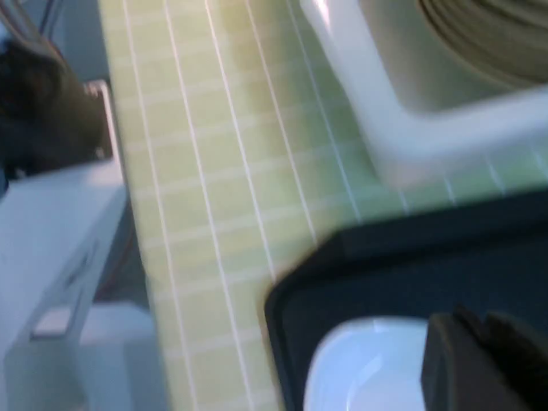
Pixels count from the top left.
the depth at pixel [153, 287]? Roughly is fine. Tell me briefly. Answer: Measured from the camera, pixel [153, 287] is 42 centimeters away.
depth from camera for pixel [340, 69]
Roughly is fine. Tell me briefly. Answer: Along the camera's viewing axis, pixel [340, 69] is 32 centimeters out.
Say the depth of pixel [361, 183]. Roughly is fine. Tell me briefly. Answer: Along the camera's viewing axis, pixel [361, 183] is 44 centimeters out.
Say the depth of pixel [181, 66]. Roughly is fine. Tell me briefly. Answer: The depth of pixel [181, 66] is 50 centimeters.
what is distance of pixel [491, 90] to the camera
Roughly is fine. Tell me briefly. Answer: From the lens, pixel [491, 90] is about 45 centimeters away.
